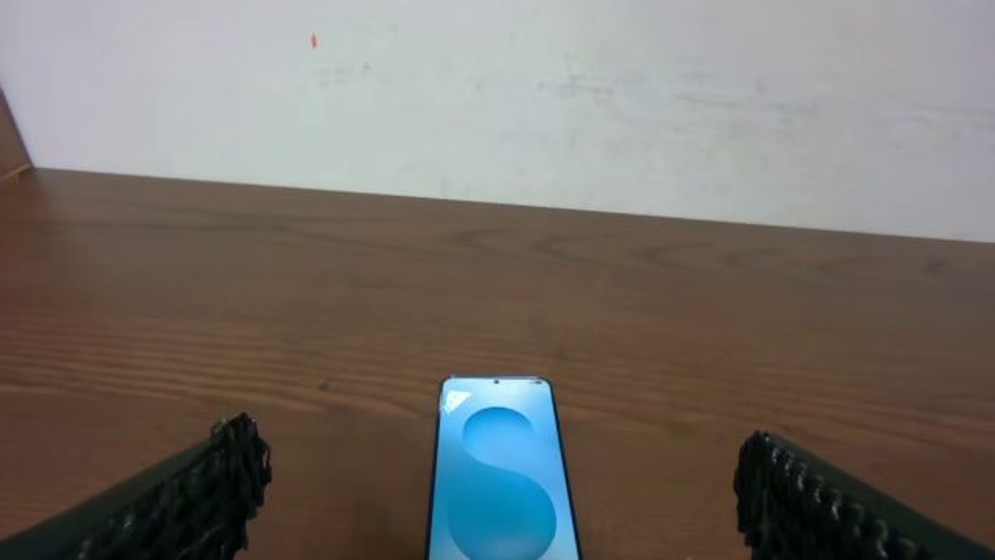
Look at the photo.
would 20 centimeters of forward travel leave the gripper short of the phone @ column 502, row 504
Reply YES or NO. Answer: NO
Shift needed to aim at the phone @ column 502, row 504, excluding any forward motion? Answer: Move 0.1 centimeters to the right and 14.7 centimeters down to align with the phone @ column 502, row 504.
